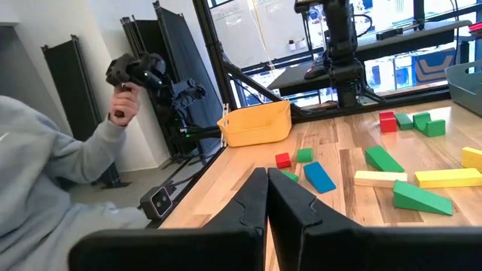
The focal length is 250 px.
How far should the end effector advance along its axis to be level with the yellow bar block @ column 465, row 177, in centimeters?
19.4

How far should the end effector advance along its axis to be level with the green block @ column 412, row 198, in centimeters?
17.0

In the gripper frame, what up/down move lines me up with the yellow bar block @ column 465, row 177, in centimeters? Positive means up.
-11.2

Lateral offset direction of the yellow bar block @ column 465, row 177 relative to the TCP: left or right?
right

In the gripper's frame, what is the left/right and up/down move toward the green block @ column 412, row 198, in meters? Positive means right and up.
[+0.203, -0.130]

